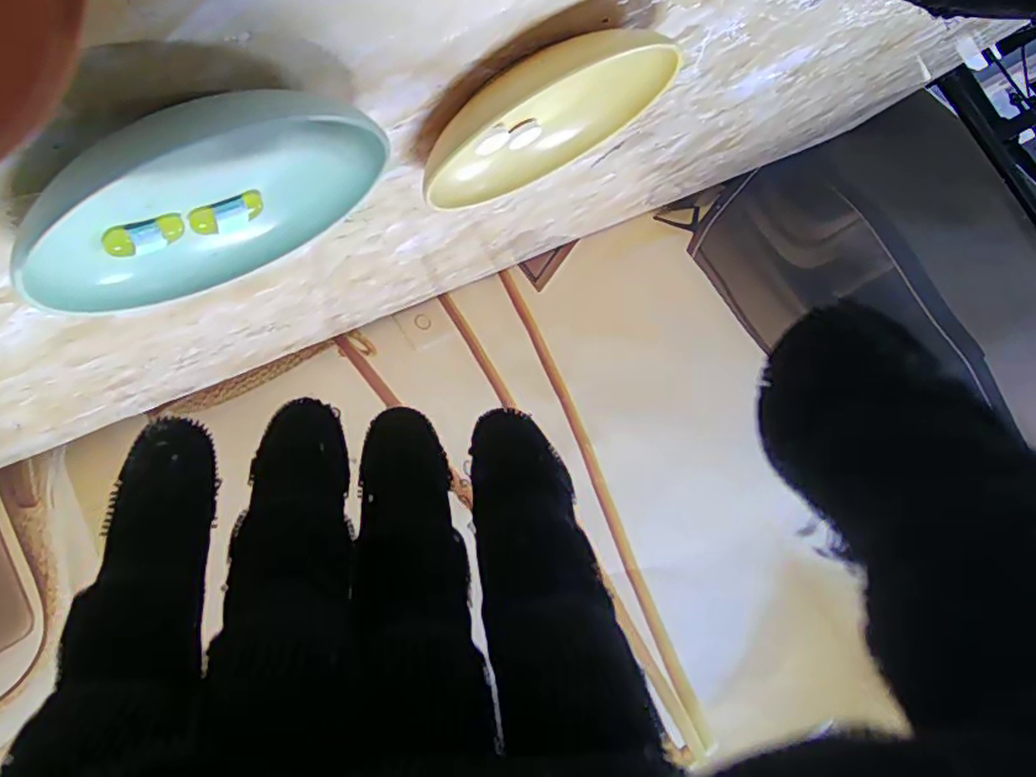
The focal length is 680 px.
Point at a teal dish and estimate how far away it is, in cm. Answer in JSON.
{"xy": [211, 187], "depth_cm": 18.5}
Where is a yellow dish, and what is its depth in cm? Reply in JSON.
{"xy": [519, 141], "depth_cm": 25.5}
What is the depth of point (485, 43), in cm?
19.9
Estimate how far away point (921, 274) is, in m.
0.85
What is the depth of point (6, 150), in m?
0.08
